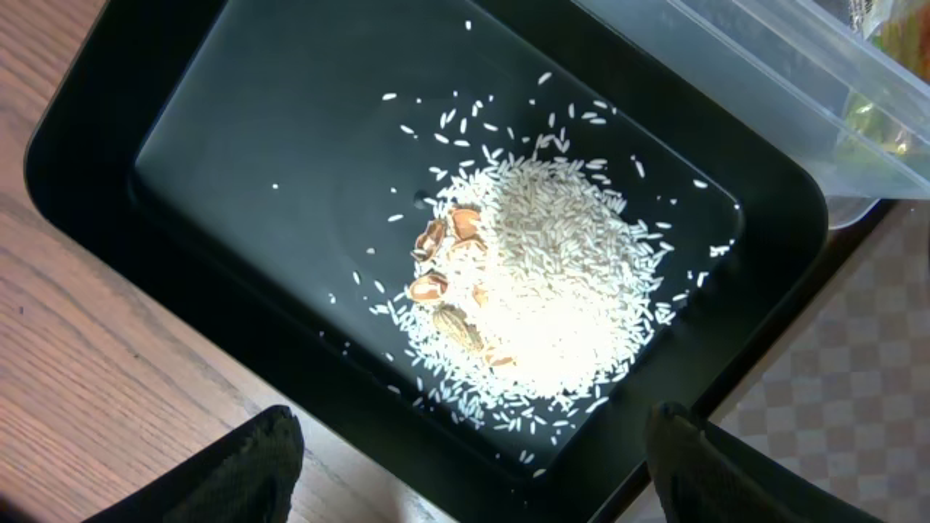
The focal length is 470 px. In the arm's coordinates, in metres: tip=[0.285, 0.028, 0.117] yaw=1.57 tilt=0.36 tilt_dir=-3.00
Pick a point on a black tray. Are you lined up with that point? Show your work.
Black tray: pixel (153, 169)
Spot straight below the gripper: (481, 310)
Offset right in the image ≈ -0.159 m
Offset up in the image ≈ 0.065 m
Image right, in the arm's axes = (cos(yaw), sin(yaw)) = (cos(1.57), sin(1.57)) = (0.001, 1.000)
Image up, in the arm's axes = (-sin(yaw), cos(yaw)) = (-1.000, 0.001)
Move = offset right · image right + offset up · image up = -0.159 · (0.001, 1.000) + 0.065 · (-1.000, 0.001) = (-0.065, -0.159) m
New position = tip + move = (0.285, 0.028) + (-0.065, -0.159) = (0.220, -0.131) m
Distance to move = √((-0.065)² + (-0.159)²) = 0.172 m
Lined up (within 0.02 m)? 0.172 ≥ 0.02, so no
